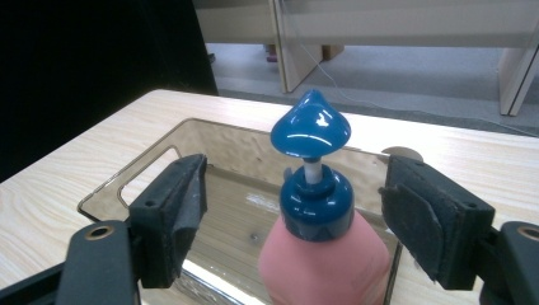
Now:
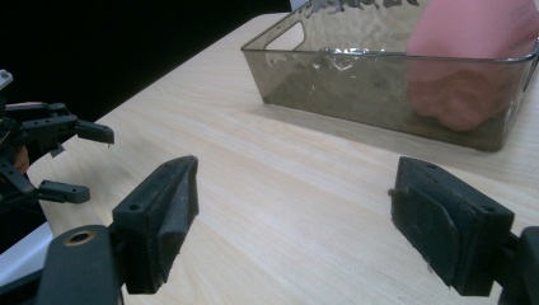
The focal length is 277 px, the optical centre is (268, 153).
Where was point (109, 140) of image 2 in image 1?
out of view
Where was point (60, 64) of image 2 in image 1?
out of view
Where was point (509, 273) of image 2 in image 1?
on the gripper
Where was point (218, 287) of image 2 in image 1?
out of view
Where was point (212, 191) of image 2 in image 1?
out of view
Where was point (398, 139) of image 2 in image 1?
out of view
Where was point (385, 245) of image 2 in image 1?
out of view
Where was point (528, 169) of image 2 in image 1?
out of view
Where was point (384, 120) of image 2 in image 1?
out of view
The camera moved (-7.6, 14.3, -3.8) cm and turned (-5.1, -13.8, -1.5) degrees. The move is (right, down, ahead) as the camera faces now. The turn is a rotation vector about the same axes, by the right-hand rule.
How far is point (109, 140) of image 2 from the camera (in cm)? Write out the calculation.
In image 1: out of view, so can't triangulate
Estimated depth ≈ 33.3 cm
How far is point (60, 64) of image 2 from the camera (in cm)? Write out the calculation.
In image 1: out of view, so can't triangulate
Estimated depth ≈ 80.1 cm
